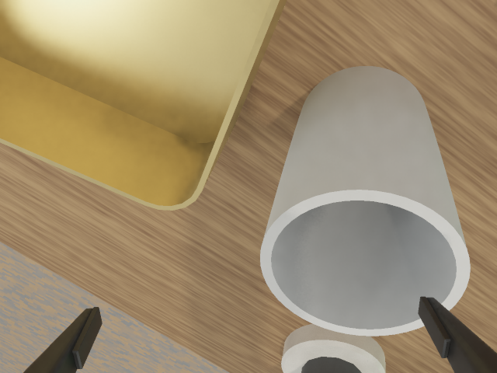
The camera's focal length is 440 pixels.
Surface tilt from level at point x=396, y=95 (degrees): 89
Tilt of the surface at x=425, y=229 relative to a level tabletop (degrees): 90
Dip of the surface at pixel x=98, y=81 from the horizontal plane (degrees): 0
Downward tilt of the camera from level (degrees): 52
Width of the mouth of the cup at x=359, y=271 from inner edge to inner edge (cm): 6.9
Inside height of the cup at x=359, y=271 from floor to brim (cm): 11.7
